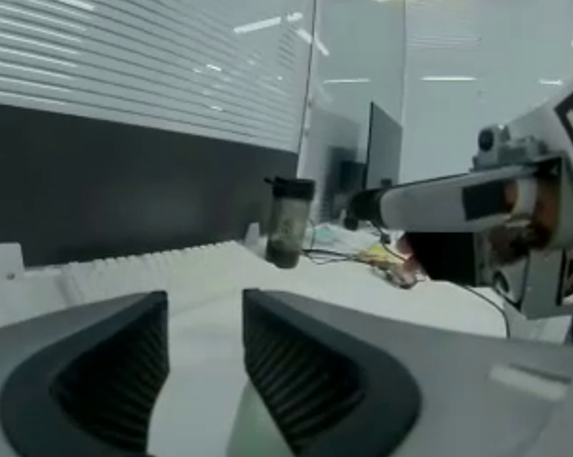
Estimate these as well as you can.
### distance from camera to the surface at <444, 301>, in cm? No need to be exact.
60

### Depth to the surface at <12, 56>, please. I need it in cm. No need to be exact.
22

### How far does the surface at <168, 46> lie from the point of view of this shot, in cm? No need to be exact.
42

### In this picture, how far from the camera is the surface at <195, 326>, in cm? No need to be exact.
37

